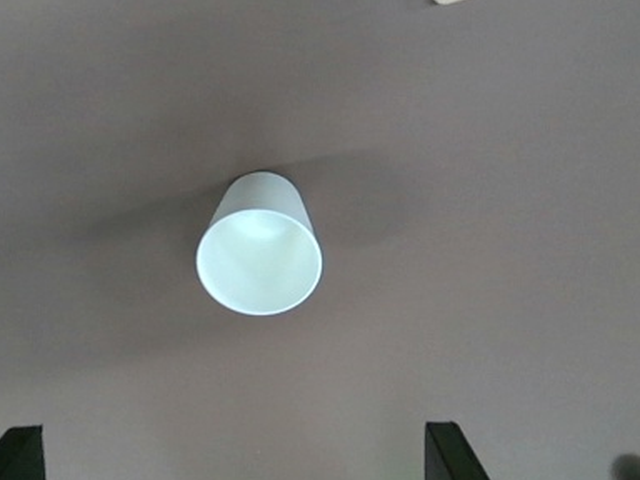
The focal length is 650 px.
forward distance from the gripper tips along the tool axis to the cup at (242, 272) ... 260 mm
